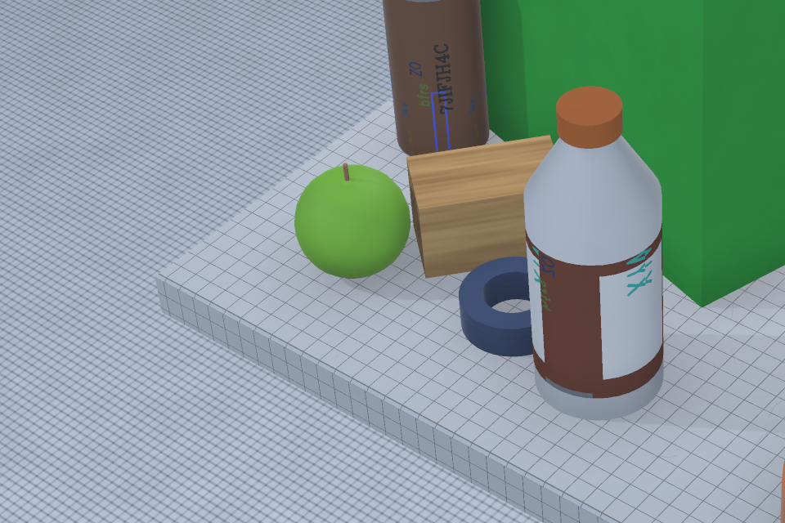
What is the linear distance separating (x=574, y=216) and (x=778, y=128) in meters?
0.147

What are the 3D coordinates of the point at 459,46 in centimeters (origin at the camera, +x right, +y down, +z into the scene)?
(3.6, -11.6, 118.9)

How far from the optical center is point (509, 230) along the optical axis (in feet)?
3.789

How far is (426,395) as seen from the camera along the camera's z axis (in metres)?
1.100

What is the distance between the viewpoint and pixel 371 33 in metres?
2.569

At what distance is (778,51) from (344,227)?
240 mm

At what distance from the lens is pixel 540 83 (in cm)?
118.4

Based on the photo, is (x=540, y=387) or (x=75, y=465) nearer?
(x=540, y=387)

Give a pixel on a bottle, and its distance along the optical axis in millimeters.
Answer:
(594, 265), 1011 millimeters

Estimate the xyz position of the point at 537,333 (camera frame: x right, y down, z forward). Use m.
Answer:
(0.070, 0.035, 1.063)

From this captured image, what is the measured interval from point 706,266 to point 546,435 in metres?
0.127

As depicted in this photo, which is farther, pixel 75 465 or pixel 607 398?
pixel 75 465

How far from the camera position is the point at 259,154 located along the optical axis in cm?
240.9

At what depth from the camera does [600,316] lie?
40.59 inches

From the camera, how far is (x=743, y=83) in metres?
1.056

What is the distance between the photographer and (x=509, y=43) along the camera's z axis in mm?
1197

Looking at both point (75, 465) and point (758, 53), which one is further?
point (75, 465)

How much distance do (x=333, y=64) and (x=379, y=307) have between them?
1.400 m
